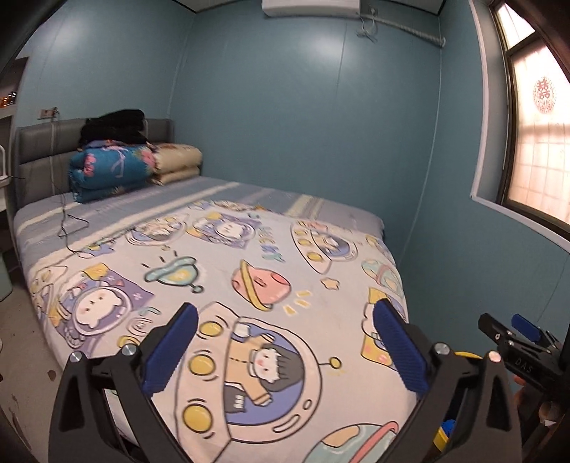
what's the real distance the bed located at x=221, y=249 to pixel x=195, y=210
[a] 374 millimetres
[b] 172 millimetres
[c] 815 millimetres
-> [a]
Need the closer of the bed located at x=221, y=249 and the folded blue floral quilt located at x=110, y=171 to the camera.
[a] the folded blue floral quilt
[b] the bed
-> [b]
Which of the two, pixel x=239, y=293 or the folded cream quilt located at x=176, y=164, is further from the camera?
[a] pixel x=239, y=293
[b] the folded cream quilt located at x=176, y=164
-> [b]
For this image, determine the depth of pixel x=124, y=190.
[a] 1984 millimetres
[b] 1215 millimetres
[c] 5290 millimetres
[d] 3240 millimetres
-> [b]
